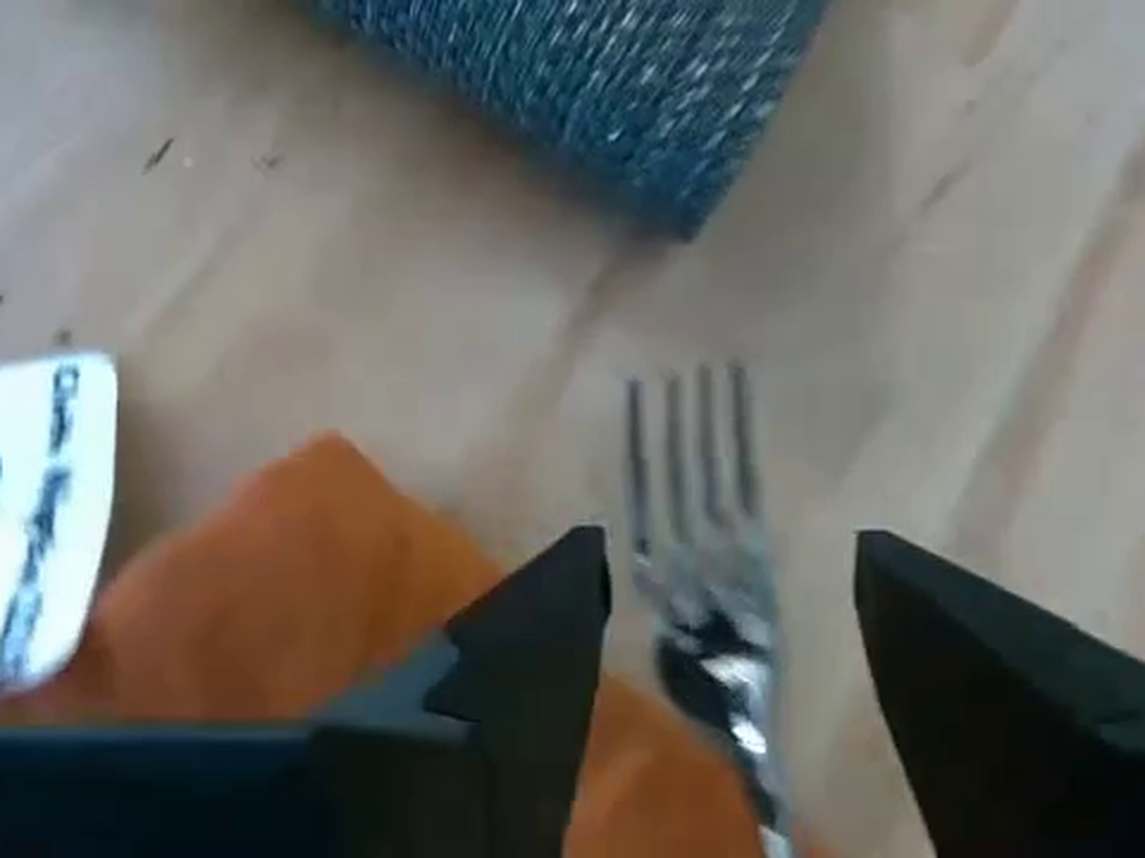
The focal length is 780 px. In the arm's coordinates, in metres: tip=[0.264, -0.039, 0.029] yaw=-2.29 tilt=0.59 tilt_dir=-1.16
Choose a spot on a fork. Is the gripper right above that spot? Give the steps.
Fork: pixel (695, 537)
Going straight down, the gripper lands at: (658, 573)
Gap right in the image ≈ 0.007 m
Gap up in the image ≈ 0.007 m
Image right, in the arm's axes = (cos(yaw), sin(yaw)) = (cos(-2.29), sin(-2.29)) = (-0.659, -0.752)
Image up, in the arm's axes = (-sin(yaw), cos(yaw)) = (0.752, -0.659)
Move = gap right · image right + gap up · image up = 0.007 · (-0.659, -0.752) + 0.007 · (0.752, -0.659) = (0.001, -0.010) m
Goal = tip + move = (0.264, -0.039) + (0.001, -0.010) = (0.265, -0.049) m
Distance to move = √(0.001² + (-0.010)²) = 0.010 m
Lined up (within 0.02 m)? 0.010 < 0.02, so yes
